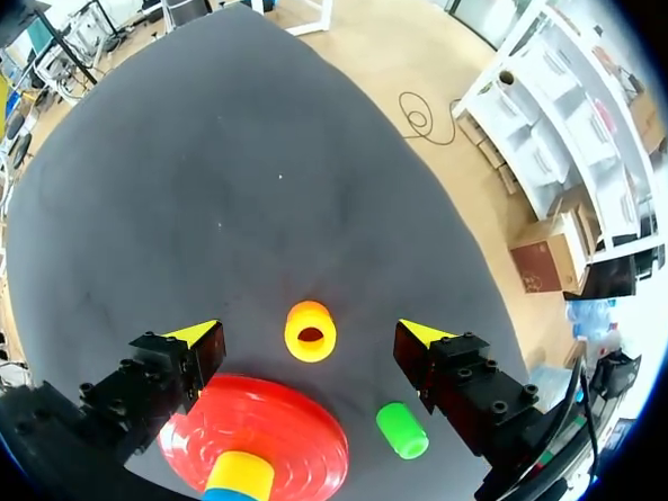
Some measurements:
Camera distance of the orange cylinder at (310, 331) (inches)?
Estimated at 5 inches.

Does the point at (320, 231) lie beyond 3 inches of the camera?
yes

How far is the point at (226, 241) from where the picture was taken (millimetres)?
Maybe 167 millimetres.

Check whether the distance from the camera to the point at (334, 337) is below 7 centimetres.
no

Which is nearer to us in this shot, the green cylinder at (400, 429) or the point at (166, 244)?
The green cylinder at (400, 429) is nearer the lens.

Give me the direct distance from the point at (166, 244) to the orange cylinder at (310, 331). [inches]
About 5 inches apart.

